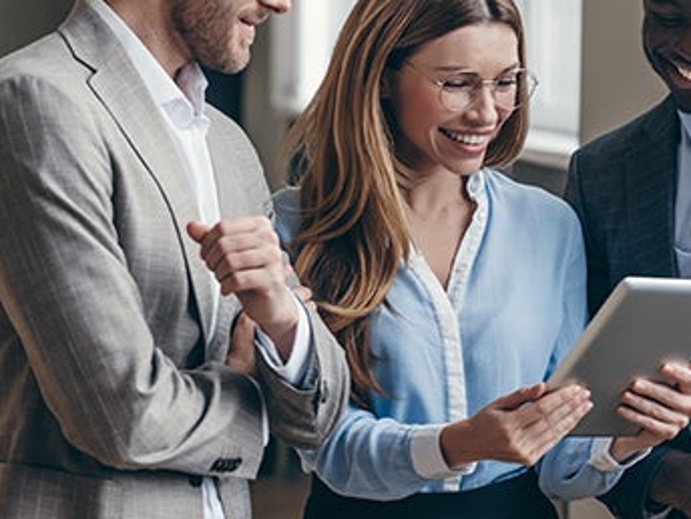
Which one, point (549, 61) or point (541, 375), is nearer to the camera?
point (541, 375)

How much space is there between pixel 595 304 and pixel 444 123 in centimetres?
33

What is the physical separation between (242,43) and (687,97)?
53 cm

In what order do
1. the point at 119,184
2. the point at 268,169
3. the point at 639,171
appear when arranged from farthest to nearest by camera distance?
1. the point at 268,169
2. the point at 639,171
3. the point at 119,184

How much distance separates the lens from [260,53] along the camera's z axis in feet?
22.7

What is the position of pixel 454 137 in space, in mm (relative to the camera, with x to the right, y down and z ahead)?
(131, -146, 2216)

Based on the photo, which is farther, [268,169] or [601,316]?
[268,169]

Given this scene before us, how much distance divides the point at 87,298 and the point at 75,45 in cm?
30

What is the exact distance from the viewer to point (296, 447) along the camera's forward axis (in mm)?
2056

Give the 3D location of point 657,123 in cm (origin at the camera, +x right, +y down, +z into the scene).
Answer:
(39, -17, 230)

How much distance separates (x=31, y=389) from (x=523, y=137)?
74 cm

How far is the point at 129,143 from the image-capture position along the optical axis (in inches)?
75.9

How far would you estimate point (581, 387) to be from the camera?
6.65 feet

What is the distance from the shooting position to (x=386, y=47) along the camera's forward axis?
2.21 meters

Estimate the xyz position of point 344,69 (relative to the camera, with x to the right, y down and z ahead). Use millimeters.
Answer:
(-1, -230, 2242)

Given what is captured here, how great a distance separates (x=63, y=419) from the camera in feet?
6.17

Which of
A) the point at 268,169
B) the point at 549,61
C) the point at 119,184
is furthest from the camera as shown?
the point at 268,169

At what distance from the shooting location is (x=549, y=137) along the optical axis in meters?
4.47

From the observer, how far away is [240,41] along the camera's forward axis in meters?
2.00

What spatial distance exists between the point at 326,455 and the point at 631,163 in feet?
1.76

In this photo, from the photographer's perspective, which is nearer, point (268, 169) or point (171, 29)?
point (171, 29)

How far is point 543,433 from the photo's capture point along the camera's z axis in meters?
2.00

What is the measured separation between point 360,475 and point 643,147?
0.55 meters
